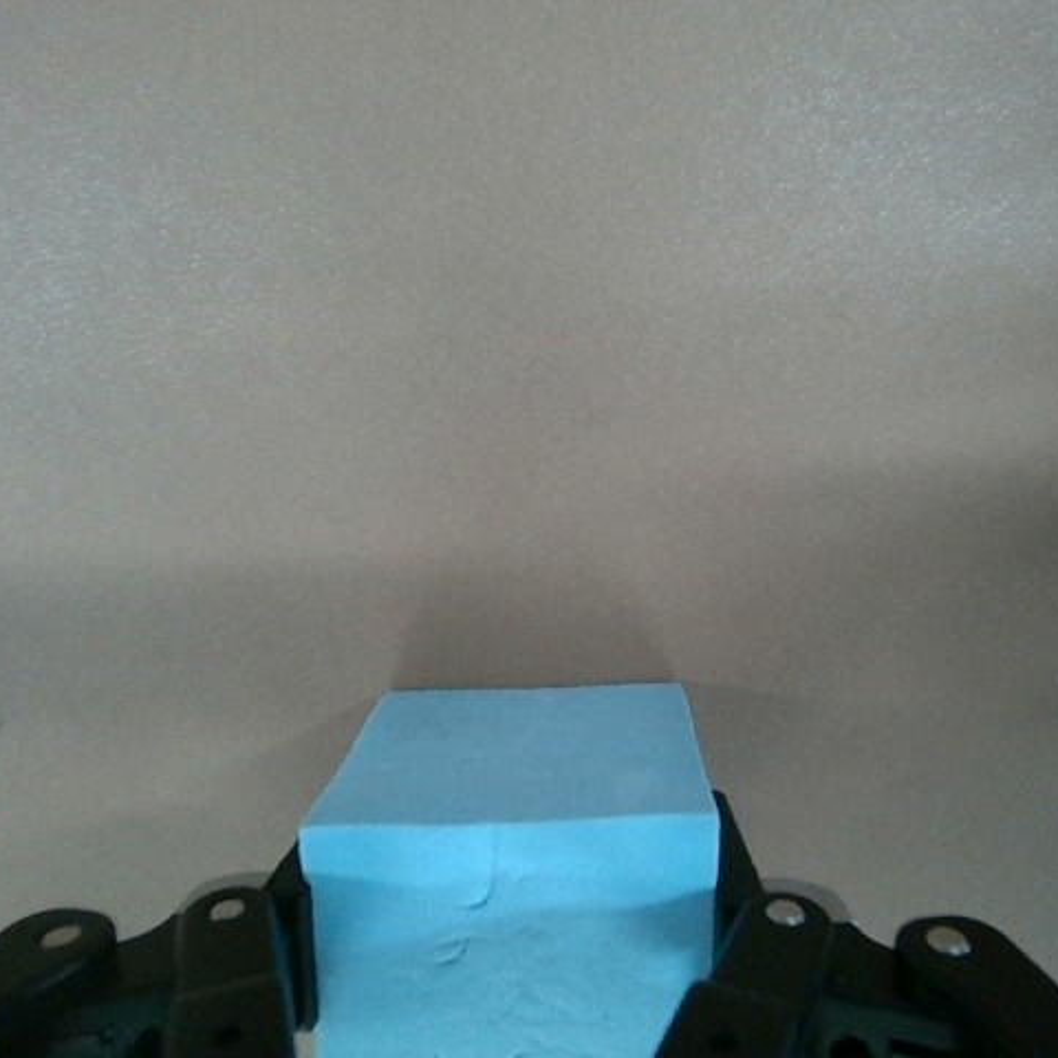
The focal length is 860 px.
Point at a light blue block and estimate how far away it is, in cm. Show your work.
Location: (510, 847)
Endpoints: (305, 870), (715, 870)
Size in pixels = 715 - 305 = 410 px
Physical size ≈ 5.8 cm
Depth = focal length × physical size / size in pixels = 860 × 5.8 / 410 = 12.2 cm
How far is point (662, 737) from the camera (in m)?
0.146
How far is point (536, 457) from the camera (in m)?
0.165
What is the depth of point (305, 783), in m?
0.176
